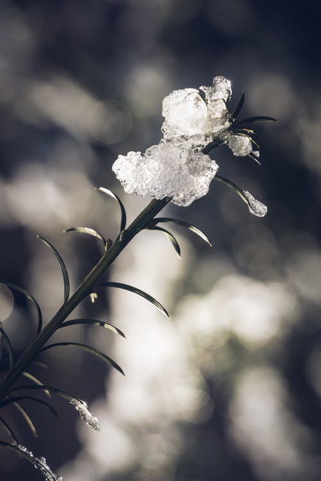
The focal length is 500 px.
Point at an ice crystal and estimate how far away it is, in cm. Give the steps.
Pixel: (184, 146)
Edge pixels: (140, 195), (230, 87)
Size in the image = √((230 − 140)² + (195 − 87)²) = 141 px
True size ≈ 3.5 cm
Depth = focal length × true size ÷ size in the image = 500 × 3.5 ÷ 141 = 12.4 cm
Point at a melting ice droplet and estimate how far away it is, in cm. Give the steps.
Pixel: (85, 413)
Edge pixels: (73, 399), (99, 430)
Size in the image = √((99 − 73)² + (430 − 399)²) = 40 px
True size ≈ 1.0 cm
Depth = focal length × true size ÷ size in the image = 500 × 1.0 ÷ 40 = 12.5 cm
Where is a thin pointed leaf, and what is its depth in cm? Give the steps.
Pixel: (87, 350)
Edge pixels: (45, 345), (123, 371)
Size in the image = √((123 − 45)² + (371 − 345)²) = 82 px
True size ≈ 2.1 cm
Depth = focal length × true size ÷ size in the image = 500 × 2.1 ÷ 82 = 12.8 cm
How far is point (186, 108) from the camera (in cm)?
12.2
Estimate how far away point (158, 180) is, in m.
0.122
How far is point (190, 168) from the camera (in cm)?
12.6
